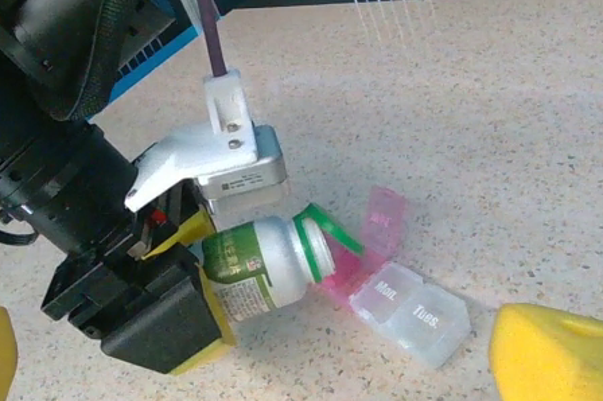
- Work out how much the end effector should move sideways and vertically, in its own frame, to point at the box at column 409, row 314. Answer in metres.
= 0.090 to the right, 0.143 down
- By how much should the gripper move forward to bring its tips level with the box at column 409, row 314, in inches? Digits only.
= 5.8
